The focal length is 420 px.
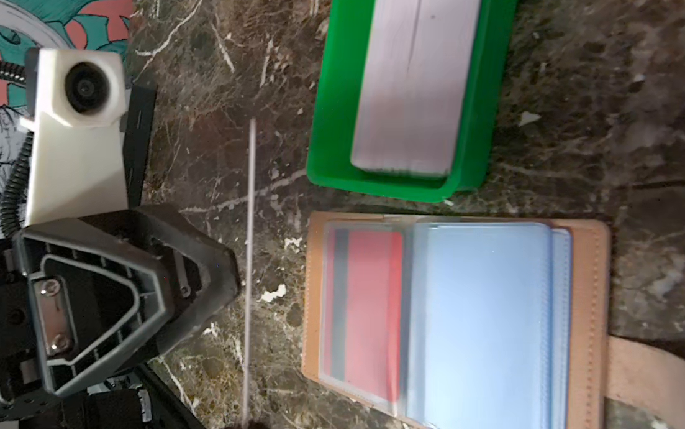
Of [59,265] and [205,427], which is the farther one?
[205,427]

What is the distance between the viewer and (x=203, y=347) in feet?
1.29

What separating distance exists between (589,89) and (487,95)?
0.04 metres

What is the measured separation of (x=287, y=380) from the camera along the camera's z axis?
0.31 m

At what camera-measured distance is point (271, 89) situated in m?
0.36

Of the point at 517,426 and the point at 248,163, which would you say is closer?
the point at 517,426

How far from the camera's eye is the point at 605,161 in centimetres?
20.1

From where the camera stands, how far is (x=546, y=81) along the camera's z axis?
21.7cm

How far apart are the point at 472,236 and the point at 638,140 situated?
69 mm

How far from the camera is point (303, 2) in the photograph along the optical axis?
1.109ft

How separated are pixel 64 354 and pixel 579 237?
20.9 cm

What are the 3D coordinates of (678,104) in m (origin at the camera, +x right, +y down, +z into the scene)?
(0.118, -0.038, 0.189)

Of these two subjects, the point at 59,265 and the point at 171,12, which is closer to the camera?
the point at 59,265

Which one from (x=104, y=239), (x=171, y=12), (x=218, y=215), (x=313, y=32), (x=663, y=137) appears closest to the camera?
(x=104, y=239)

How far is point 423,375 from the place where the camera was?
9.19 inches

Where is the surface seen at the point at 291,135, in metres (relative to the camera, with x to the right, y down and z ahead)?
(-0.043, -0.059, 0.335)

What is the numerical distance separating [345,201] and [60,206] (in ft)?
0.59

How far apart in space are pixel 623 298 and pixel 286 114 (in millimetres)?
237

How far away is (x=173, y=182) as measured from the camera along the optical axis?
47.2 centimetres

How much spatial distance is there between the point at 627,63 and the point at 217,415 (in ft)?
1.19

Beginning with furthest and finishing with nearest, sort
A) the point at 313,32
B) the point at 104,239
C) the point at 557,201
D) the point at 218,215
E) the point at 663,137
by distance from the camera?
the point at 218,215 > the point at 313,32 > the point at 557,201 > the point at 663,137 > the point at 104,239

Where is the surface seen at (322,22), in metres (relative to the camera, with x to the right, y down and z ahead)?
(-0.018, -0.136, 0.320)

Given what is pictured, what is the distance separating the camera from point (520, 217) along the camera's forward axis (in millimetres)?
215
